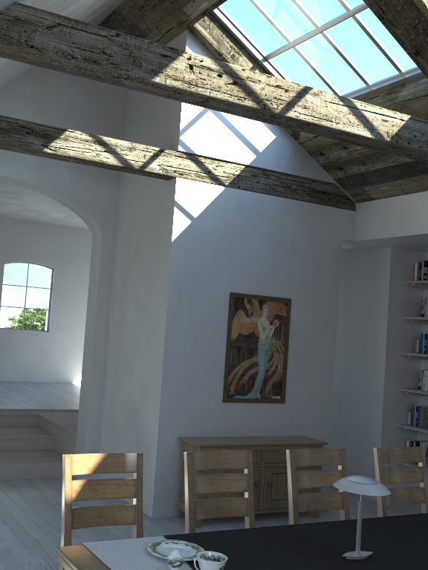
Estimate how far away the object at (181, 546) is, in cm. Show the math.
Edges: (147, 546), (203, 550)
True size ≈ 24.2 cm
Size in pixels = √((203 - 147)² + (550 - 546)²) = 56 px
Focal length ≈ 660 px
Distance from the camera = focal length · true size / size in pixels = 660 · 24.2 / 56 = 285.2 cm
